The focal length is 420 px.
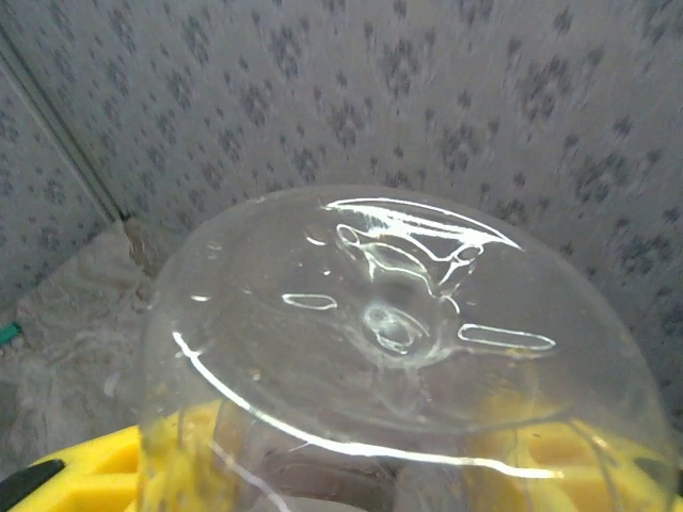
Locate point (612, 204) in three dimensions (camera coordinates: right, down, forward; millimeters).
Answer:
(222, -43, 341)

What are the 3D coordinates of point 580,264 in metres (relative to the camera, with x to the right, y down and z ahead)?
(0.227, 0.007, 0.396)

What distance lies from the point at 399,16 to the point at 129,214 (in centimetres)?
70.5

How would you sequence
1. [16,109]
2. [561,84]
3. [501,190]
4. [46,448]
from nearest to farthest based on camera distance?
[561,84]
[501,190]
[46,448]
[16,109]

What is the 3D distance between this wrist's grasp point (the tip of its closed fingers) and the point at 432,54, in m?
0.314

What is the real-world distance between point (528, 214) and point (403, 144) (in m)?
0.135

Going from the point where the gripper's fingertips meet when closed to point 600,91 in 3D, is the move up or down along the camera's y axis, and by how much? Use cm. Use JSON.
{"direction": "up", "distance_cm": 15.1}

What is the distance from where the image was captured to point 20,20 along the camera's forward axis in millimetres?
568

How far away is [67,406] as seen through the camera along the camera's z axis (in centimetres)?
55.5

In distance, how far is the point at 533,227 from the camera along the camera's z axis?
0.395 metres

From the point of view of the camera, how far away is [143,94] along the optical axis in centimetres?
54.7

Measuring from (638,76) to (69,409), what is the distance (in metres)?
0.707

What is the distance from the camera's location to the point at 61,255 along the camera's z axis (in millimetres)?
778

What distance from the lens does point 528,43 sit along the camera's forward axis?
29.1 cm

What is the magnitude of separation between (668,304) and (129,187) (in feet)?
2.642

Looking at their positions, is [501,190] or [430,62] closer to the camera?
[430,62]

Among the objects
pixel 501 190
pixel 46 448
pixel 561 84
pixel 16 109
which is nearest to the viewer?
pixel 561 84

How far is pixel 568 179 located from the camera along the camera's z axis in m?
0.345

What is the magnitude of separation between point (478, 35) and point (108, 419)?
23.63 inches

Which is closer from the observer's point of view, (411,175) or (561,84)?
(561,84)

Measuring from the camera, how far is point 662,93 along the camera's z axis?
0.896 ft

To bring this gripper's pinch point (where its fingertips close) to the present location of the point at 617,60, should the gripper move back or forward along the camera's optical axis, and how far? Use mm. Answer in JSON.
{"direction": "forward", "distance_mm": 179}

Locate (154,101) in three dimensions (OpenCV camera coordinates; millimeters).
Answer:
(-249, -204, 546)

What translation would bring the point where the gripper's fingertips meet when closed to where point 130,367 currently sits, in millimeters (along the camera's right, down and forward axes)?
(-302, 122, 494)

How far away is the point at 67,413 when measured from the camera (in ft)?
1.801

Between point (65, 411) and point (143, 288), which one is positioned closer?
point (65, 411)

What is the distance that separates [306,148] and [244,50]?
116 millimetres
